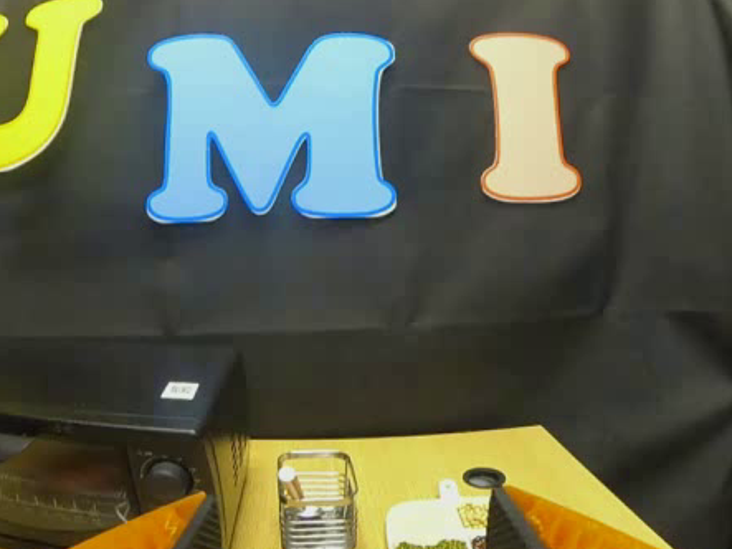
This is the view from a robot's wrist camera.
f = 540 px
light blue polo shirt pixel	not in the image
point-to-point distance the surface at column 655, row 513–the surface at column 258, row 300	0.763 m
measured depth of the surface at column 494, row 434	0.716 m
